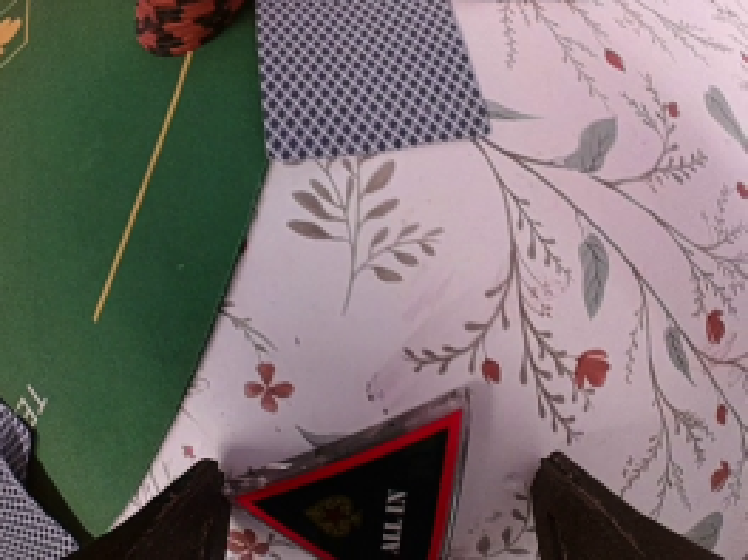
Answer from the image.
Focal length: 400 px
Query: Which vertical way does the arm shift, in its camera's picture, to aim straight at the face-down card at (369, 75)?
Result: Up.
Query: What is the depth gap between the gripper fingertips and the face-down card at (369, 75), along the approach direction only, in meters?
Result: 0.058 m.
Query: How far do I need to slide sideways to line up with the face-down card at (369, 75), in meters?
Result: 0.003 m to the left.
